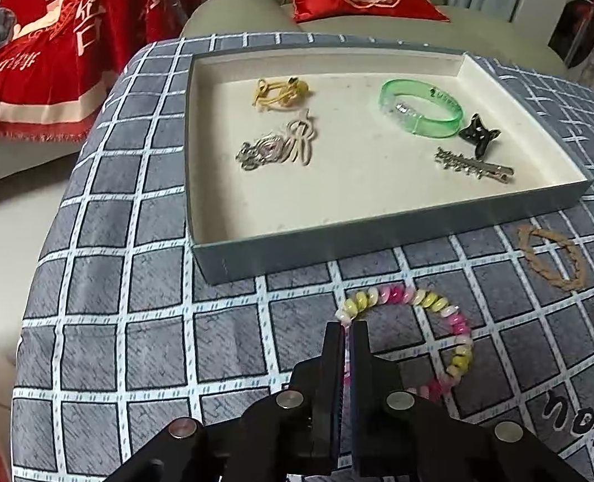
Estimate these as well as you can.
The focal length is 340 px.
Looking through the camera, the shallow grey tray at [346, 228] is about 16 centimeters away.
The straight-line distance between the shallow grey tray at [346, 228] and the silver hair clip at [475, 164] is 13 centimeters.
The distance from the camera to the silver hair clip at [475, 164] is 22 centimeters.
In this image, the depth of pixel [457, 178] is roughly 22 centimeters.
The z-distance from the camera to pixel [107, 241] is 19 centimeters.
